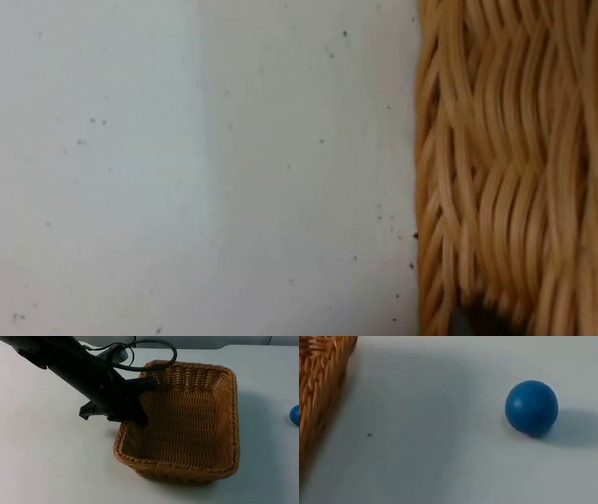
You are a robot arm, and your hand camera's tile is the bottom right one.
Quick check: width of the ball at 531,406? ~1.6 inches.
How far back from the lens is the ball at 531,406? ~19.5 inches.
